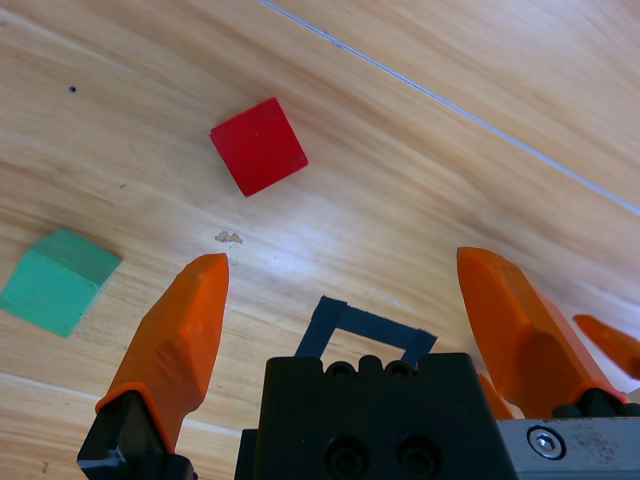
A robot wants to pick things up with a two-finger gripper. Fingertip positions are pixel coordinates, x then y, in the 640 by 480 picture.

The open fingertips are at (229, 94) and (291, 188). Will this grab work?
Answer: Yes

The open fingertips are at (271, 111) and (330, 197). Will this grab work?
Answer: No

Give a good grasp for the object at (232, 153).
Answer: [[213, 169], [305, 120]]

